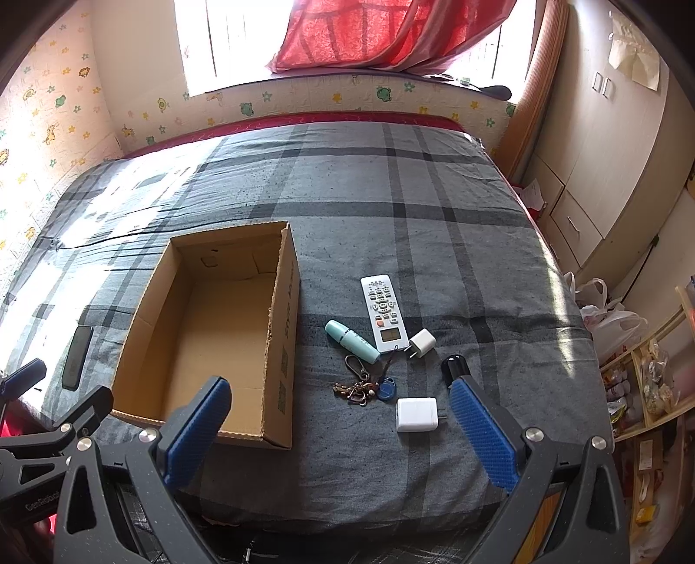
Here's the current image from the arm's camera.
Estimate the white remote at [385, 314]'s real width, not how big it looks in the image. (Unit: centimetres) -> about 4.8 cm
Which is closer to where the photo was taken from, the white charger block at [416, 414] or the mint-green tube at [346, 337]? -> the white charger block
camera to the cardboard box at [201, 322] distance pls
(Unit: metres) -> about 0.410 m
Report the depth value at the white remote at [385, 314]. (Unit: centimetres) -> about 39.7 cm
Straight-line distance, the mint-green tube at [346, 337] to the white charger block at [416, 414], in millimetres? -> about 141 mm
